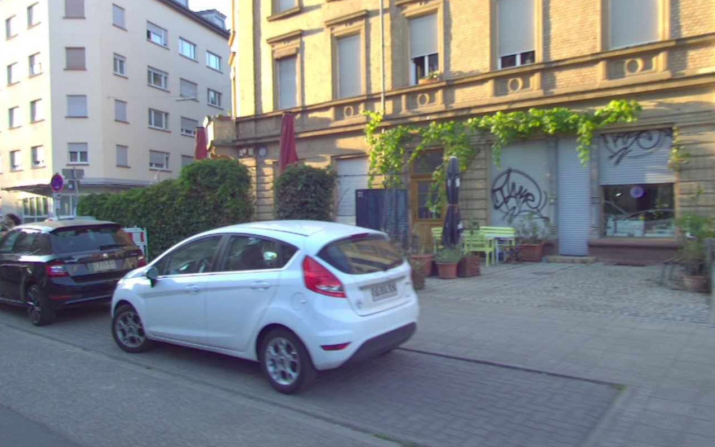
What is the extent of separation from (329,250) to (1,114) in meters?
40.6

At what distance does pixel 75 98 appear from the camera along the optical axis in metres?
32.7

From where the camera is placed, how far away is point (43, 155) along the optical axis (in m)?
33.1

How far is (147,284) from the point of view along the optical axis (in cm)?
608

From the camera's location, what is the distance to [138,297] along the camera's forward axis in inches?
240

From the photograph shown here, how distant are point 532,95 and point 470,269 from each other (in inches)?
232

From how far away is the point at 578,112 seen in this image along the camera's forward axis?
1433 centimetres

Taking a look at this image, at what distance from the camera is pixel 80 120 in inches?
1287

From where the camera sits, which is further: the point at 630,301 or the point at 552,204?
the point at 552,204

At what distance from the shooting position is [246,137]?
2183 centimetres

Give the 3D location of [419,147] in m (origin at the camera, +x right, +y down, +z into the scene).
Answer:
(1.82, -2.17, 16.48)

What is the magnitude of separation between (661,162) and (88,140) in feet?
100.0

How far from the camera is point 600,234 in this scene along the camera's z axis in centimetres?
1421

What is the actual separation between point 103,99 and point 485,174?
86.1 ft

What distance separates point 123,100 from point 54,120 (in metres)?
4.22

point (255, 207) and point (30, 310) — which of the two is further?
point (255, 207)

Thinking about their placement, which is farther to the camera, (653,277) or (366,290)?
(653,277)

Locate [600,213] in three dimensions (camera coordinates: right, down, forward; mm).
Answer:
(6111, -237, 14290)

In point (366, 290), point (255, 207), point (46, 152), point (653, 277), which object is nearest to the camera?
point (366, 290)

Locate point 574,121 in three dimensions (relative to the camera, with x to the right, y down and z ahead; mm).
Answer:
(5417, -2485, 14175)

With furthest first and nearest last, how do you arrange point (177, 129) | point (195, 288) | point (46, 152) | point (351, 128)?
point (177, 129), point (46, 152), point (351, 128), point (195, 288)

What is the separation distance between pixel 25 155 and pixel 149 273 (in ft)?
114

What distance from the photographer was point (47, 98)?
32596 millimetres
